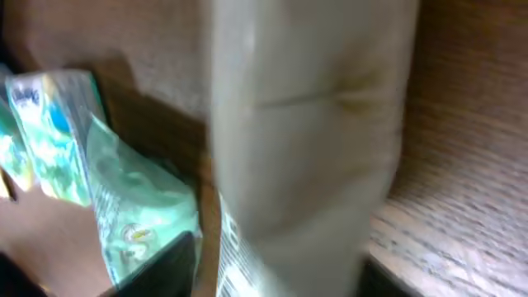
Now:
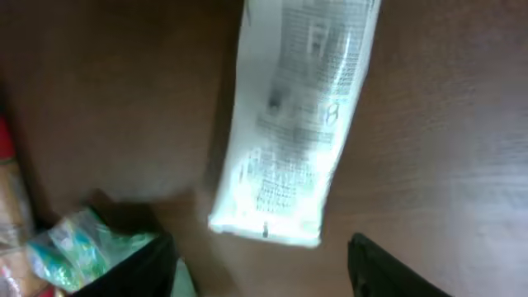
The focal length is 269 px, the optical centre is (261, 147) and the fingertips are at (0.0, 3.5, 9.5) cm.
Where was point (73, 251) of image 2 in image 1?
[36, 127]
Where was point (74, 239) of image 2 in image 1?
[45, 112]
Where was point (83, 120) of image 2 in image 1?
out of view
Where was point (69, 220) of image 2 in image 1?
[48, 77]
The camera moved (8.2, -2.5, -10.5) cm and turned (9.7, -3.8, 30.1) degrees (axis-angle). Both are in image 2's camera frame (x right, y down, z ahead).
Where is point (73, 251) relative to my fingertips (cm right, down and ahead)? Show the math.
Same point in image 1: (36, 127)
Lens distortion: small
Without the rotation = (36, 127) rotated by (-9.7, 3.8, -30.1) degrees = (88, 280)
Parallax in y = 280 − 251 = 29 px
Pixels from centre = 280 − 147 = 133 px
Depth = (focal length × move down − pixels from centre × move ahead) ÷ parallax = (269 × (-2.5) − 133 × (-10.5)) ÷ 29 = (-672.5 − (-1396.5)) ÷ 29 = 724 ÷ 29 = 25.0 cm
Right of the camera ≈ -17.7 cm
Down from the camera ≈ 9.8 cm
Offset = (right, down, depth) − fingertips = (-17.7, 9.8, 25.0) − (0.0, 3.5, 9.5) = (-17.7, 6.3, 15.5) cm
Between the fingers? no
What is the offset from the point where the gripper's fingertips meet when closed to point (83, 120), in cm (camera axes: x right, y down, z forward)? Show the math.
Same point in image 1: out of view, so can't triangulate
Depth ≈ 22.8 cm
Right of the camera ≈ -15.3 cm
Down from the camera ≈ -2.3 cm
Offset = (right, down, depth) − fingertips = (-15.3, -2.3, 22.8) − (0.0, 3.5, 9.5) = (-15.3, -5.8, 13.3) cm
Between the fingers? no
